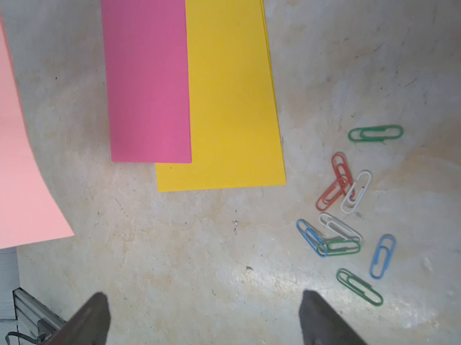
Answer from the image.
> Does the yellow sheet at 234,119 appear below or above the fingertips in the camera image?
Above
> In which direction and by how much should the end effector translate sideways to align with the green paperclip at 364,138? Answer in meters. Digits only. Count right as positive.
+0.10
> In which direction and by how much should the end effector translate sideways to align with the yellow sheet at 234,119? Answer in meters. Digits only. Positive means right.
+0.02
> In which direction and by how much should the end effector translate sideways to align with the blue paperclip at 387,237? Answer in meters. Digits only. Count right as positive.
+0.11
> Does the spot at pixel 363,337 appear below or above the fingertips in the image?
Below
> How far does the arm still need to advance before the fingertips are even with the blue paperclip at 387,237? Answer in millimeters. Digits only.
56
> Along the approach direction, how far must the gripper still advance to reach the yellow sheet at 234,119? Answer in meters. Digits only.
0.14
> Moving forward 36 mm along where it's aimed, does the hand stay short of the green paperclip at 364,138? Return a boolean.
True
